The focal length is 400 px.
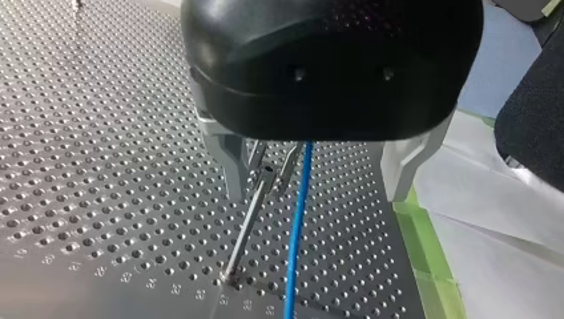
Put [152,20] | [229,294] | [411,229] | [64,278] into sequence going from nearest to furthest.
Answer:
[64,278], [229,294], [411,229], [152,20]

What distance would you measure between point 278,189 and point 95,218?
177 millimetres

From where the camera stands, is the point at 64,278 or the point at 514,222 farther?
the point at 514,222

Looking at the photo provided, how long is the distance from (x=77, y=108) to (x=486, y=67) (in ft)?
3.259

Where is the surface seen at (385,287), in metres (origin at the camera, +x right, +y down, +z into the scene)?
(0.098, 0.116, 0.404)

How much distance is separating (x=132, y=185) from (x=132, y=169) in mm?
26

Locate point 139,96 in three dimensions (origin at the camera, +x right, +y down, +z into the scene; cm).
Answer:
(-19.4, -10.0, 53.3)

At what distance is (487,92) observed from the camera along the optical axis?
1.016 metres

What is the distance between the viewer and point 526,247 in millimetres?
550

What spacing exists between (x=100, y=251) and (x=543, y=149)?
31.57 inches

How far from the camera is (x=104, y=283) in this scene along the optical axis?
313 mm

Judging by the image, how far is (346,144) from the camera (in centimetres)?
61.3

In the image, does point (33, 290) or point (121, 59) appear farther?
point (121, 59)

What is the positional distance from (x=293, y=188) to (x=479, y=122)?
0.626 metres

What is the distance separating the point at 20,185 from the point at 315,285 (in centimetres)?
28.0

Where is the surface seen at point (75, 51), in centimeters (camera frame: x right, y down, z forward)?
(-29.7, -17.0, 57.0)

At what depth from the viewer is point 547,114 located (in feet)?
2.558

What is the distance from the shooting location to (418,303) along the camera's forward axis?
40.3 cm

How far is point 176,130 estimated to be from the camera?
49.9 centimetres

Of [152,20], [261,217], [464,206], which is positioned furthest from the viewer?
[152,20]

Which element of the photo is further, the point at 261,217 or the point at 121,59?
the point at 121,59

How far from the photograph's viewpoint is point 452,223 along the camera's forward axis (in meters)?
0.537

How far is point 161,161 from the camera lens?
445 mm
